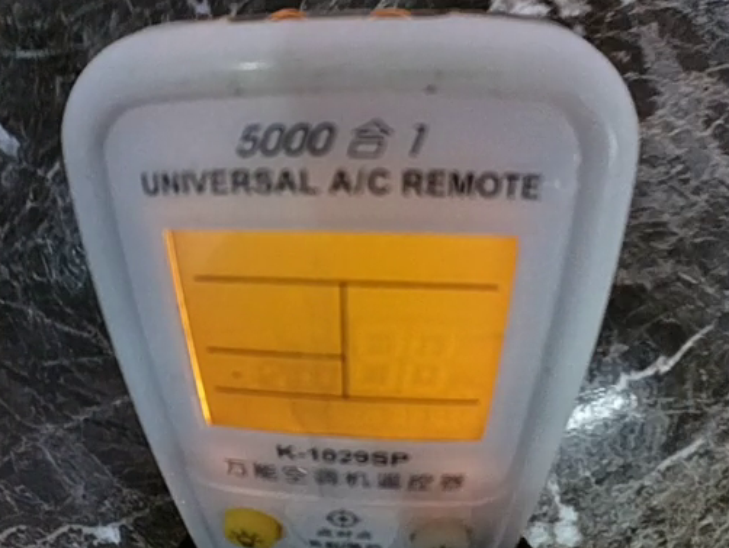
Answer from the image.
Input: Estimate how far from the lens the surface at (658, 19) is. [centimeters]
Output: Approximately 10.5 centimeters.
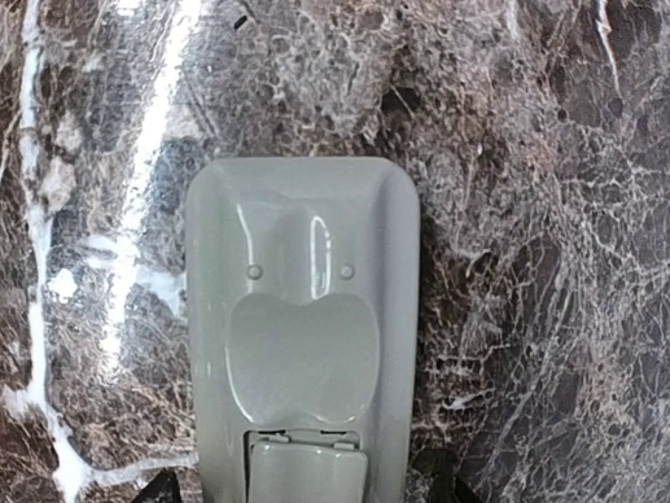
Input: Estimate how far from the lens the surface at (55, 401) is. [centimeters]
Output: Approximately 10.3 centimeters.
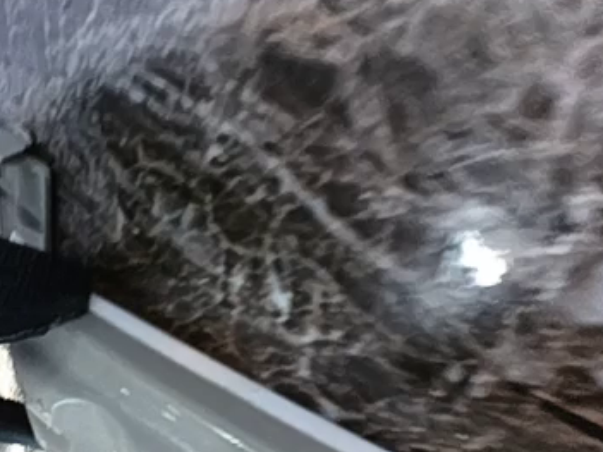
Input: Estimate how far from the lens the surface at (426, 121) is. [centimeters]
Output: Approximately 6.8 centimeters.
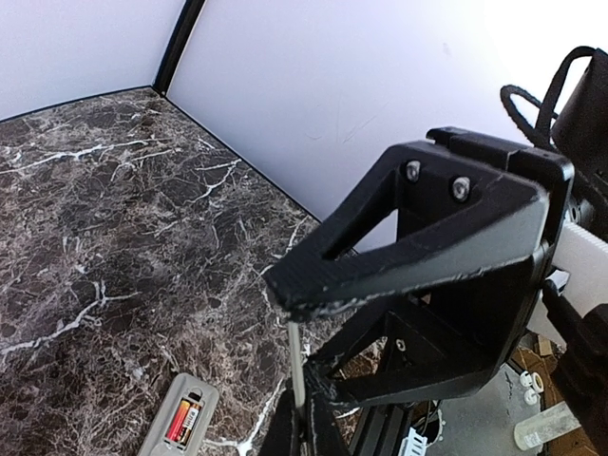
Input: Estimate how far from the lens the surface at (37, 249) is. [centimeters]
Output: Approximately 29.5 centimeters.
